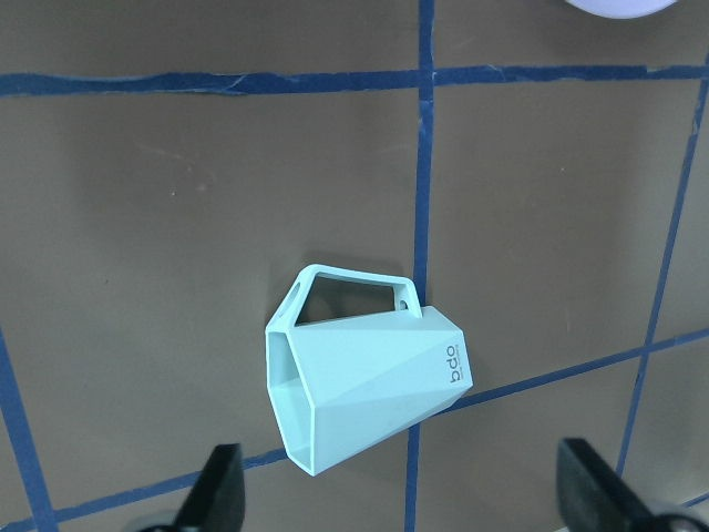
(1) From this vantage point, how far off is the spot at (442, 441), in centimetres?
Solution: I'd estimate 40.6 centimetres.
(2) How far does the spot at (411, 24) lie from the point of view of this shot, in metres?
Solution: Looks like 0.285 metres.
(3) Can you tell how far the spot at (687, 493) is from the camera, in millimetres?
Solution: I'd estimate 599 millimetres.
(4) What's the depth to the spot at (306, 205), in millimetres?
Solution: Roughly 296 millimetres from the viewpoint.
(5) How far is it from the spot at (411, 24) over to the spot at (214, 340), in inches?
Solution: Best guess: 8.3 inches.
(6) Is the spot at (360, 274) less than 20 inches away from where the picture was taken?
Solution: Yes
